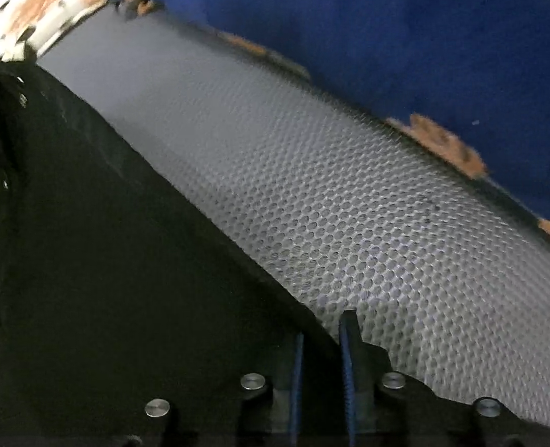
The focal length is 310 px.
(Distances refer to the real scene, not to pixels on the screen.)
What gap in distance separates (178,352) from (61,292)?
0.091 meters

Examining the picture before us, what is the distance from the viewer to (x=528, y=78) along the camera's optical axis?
0.095 meters

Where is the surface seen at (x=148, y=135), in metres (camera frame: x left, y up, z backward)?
(0.104, 0.071, -0.234)

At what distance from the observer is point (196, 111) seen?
0.233 metres

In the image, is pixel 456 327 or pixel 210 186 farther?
pixel 210 186

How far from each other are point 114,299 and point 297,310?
0.104m

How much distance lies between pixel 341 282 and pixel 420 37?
133 mm

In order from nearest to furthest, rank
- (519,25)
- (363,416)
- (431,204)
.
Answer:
(363,416) → (519,25) → (431,204)

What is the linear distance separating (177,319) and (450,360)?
14.0cm

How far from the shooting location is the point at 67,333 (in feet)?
0.485

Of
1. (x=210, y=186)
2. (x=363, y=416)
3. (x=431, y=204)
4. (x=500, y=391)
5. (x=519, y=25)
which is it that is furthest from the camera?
(x=210, y=186)

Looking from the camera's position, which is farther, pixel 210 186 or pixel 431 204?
pixel 210 186

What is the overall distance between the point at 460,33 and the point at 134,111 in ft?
0.847

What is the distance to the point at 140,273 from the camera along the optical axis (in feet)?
0.534

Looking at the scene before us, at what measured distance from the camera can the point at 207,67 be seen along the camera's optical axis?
25.8 centimetres

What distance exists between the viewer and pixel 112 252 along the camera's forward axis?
0.169 m

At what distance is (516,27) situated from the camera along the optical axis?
0.090m

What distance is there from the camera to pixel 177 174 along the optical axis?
0.685ft

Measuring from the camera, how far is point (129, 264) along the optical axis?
165 mm

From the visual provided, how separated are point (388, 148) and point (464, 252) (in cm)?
8.0

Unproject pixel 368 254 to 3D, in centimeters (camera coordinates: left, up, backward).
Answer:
(-5.0, -1.7, -16.1)

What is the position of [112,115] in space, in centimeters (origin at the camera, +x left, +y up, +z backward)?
(15.9, 10.3, -26.0)

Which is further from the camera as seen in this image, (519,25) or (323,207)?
(323,207)
